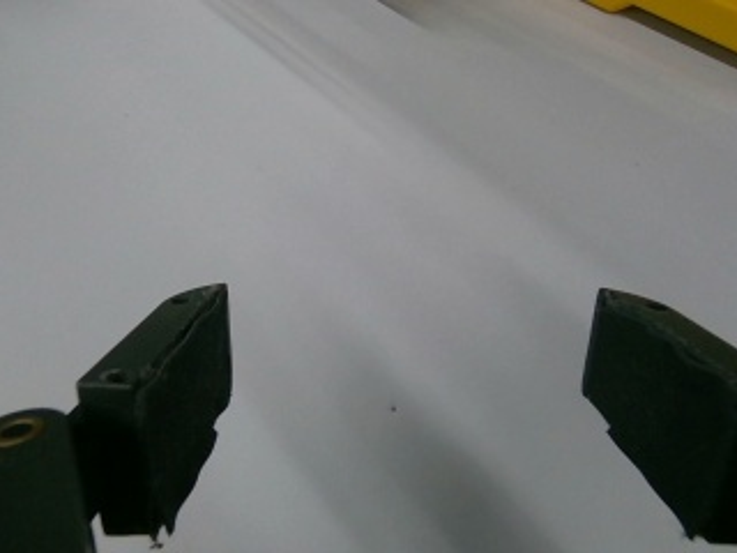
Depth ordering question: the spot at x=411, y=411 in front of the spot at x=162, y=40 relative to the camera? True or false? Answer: true
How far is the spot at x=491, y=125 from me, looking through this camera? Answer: The distance between the lens and the spot at x=491, y=125 is 20.8 centimeters.
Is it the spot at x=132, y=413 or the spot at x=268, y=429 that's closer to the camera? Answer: Of the spot at x=132, y=413 and the spot at x=268, y=429, the shallower in depth is the spot at x=132, y=413.
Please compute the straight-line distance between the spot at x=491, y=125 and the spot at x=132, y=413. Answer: The Euclidean distance from the spot at x=491, y=125 to the spot at x=132, y=413 measures 18.4 centimeters.
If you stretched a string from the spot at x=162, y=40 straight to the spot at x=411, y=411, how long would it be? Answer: The actual distance between the spot at x=162, y=40 and the spot at x=411, y=411 is close to 23.1 centimeters.
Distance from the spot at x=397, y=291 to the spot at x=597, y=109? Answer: The vector from the spot at x=597, y=109 to the spot at x=397, y=291 has a length of 11.5 centimeters.
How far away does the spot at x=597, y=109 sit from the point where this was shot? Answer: The picture puts the spot at x=597, y=109 at a depth of 20.6 centimeters.
